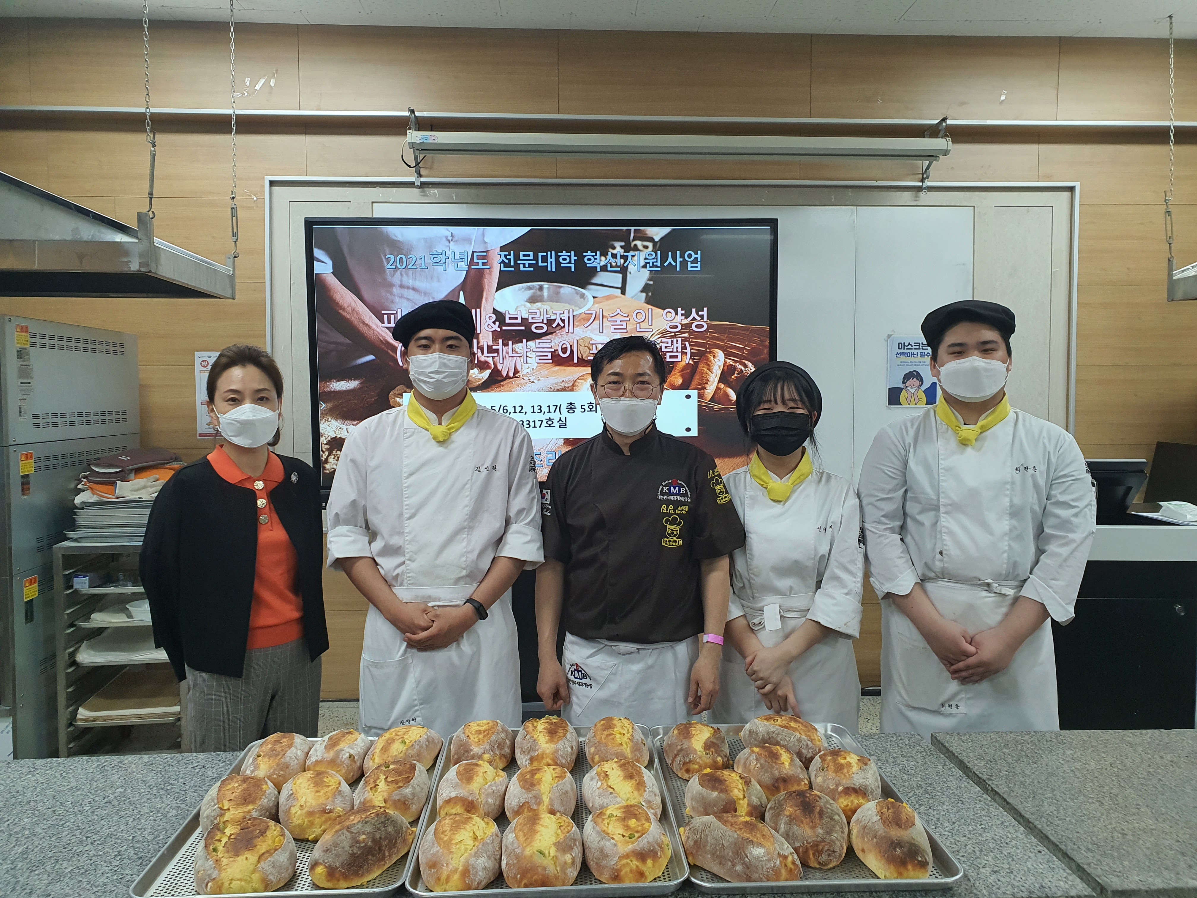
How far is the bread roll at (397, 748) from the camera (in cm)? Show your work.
Edge pixels: (368, 751), (442, 745)
Real span ≈ 14.1 cm
Apparent span = √((442 - 368)² + (751 - 745)²) = 74 px
Focal length ≈ 900 px
Depth = focal length × real span / apparent span = 900 × 14.1 / 74 = 171.5 cm
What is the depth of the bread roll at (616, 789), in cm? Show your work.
Edge pixels: (582, 790), (659, 790)
Real span ≈ 12.8 cm
Apparent span = 659 - 582 = 77 px
Depth = focal length × real span / apparent span = 900 × 12.8 / 77 = 149.6 cm
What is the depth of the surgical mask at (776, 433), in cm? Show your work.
Edge pixels: (749, 433), (812, 433)
Real span ≈ 14.3 cm
Apparent span = 812 - 749 = 63 px
Depth = focal length × real span / apparent span = 900 × 14.3 / 63 = 204.3 cm
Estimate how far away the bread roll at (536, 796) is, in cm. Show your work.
Edge pixels: (505, 794), (576, 794)
Real span ≈ 12.0 cm
Apparent span = 576 - 505 = 71 px
Depth = focal length × real span / apparent span = 900 × 12.0 / 71 = 152.1 cm
